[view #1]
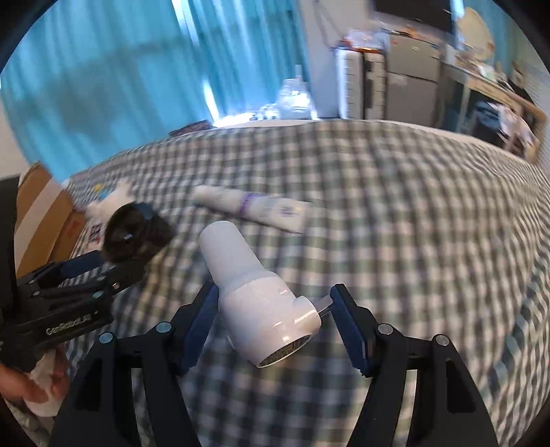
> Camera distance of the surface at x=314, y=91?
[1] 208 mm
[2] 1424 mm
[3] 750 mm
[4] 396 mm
2
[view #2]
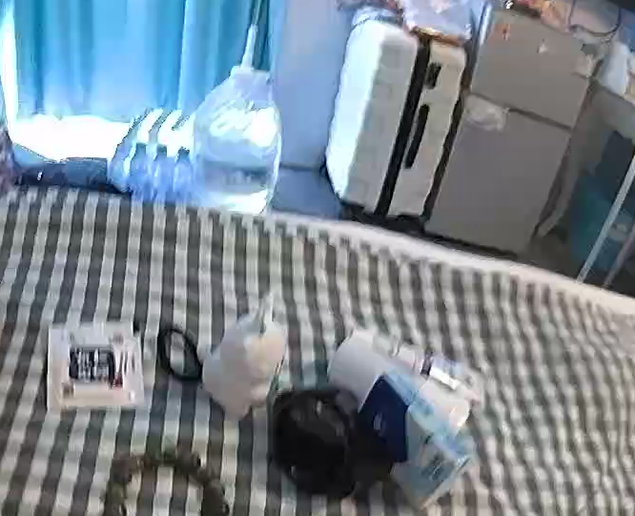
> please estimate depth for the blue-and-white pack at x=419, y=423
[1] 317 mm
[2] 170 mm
1
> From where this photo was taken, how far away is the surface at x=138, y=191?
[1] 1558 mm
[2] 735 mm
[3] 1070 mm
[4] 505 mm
1
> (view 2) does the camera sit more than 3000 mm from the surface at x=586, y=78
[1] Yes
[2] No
2
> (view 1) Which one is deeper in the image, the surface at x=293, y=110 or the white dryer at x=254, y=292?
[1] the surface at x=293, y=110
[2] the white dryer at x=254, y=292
1
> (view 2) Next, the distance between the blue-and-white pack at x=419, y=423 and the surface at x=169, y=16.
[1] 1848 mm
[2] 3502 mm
1
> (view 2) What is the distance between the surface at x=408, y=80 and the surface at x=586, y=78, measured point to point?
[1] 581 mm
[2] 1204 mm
1
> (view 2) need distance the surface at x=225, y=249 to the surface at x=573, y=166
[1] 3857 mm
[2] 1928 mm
2
